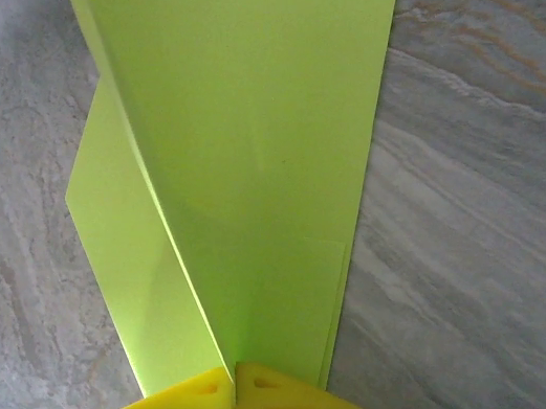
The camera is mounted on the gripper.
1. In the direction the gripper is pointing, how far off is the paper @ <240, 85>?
0.052 m
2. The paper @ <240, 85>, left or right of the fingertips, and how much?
right 0.002 m
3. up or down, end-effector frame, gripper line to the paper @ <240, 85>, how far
up 0.060 m
